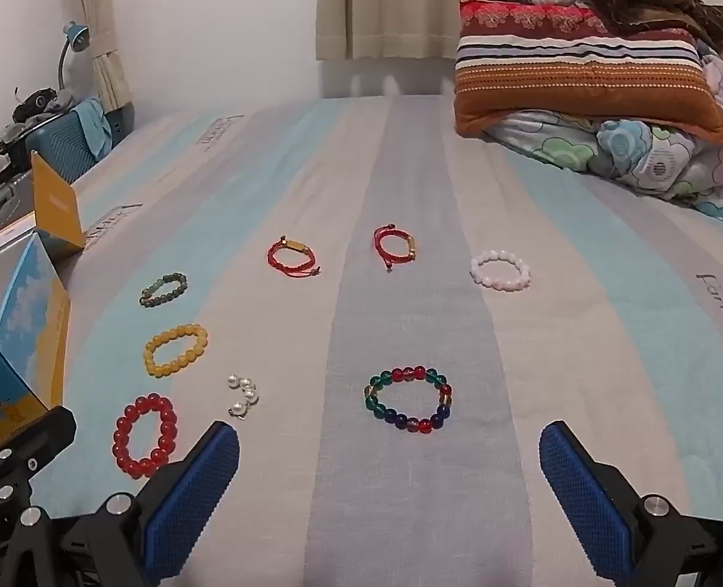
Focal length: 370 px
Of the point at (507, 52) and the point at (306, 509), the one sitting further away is the point at (507, 52).
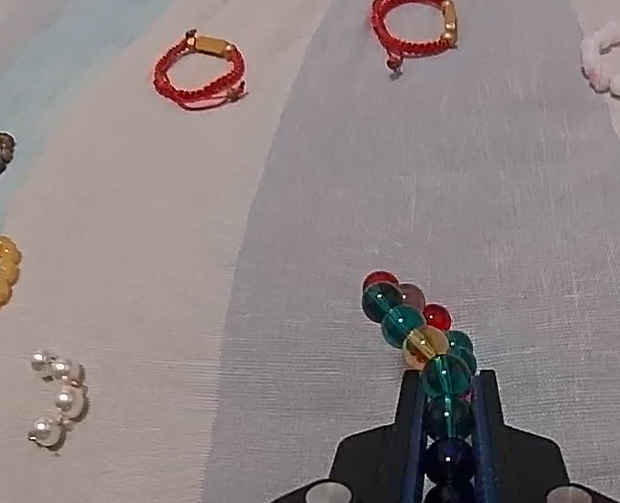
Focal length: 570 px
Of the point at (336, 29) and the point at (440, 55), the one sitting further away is the point at (336, 29).
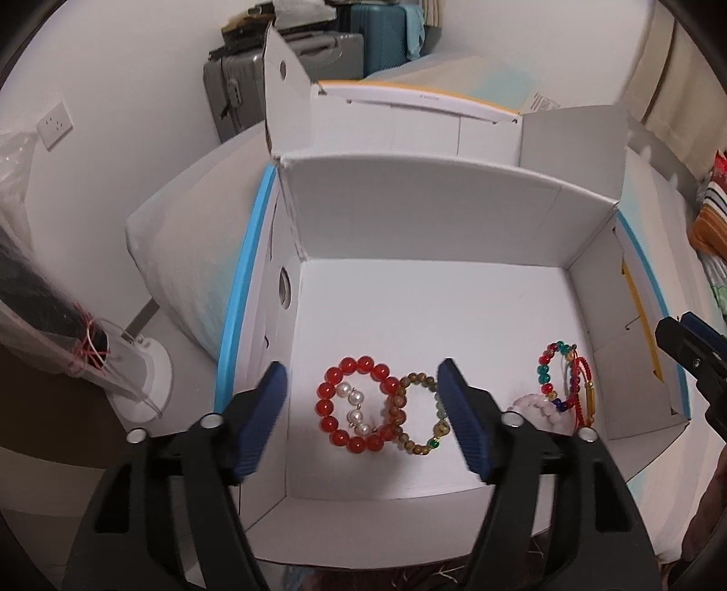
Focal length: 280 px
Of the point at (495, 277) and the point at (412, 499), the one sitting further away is the point at (495, 277).
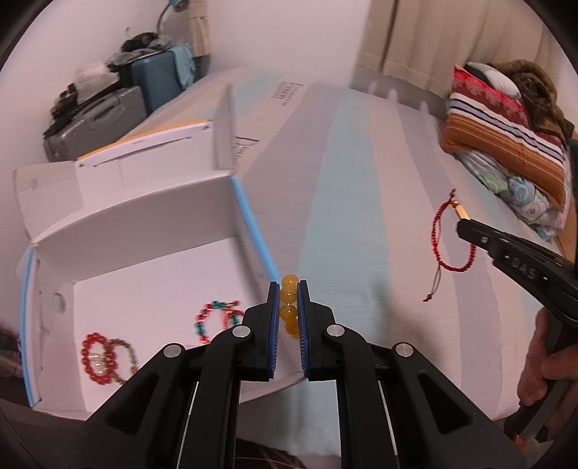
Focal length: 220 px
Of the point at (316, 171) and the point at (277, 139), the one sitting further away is the point at (277, 139).
